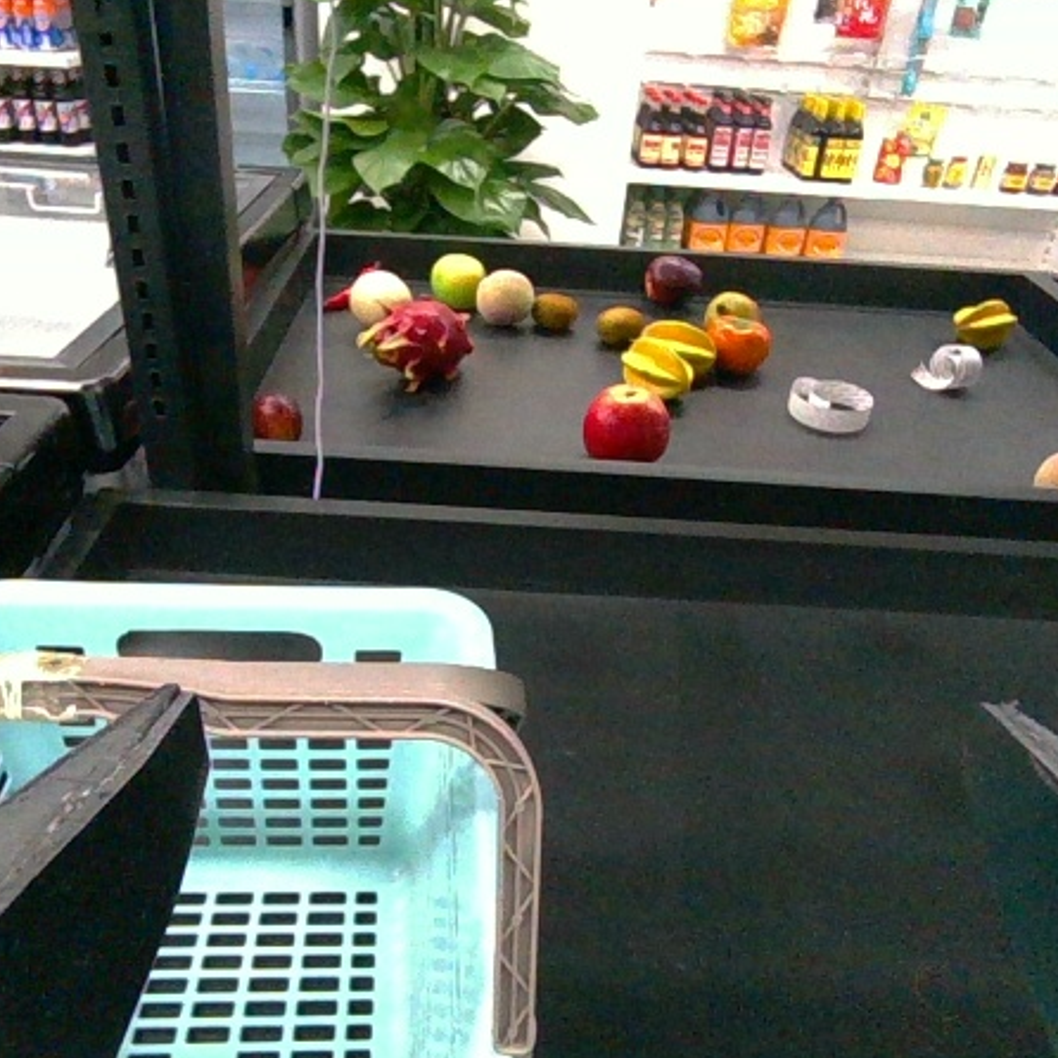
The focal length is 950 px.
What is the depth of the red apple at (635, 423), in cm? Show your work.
True size ≈ 9.3 cm
Endpoints: (584, 423), (670, 423)
Size in the image = 670 − 584 = 86 px
Depth = focal length × true size ÷ size in the image = 950 × 9.3 ÷ 86 = 102.7 cm
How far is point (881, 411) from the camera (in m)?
1.23
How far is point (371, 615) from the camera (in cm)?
50.8
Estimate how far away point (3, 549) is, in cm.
67.8
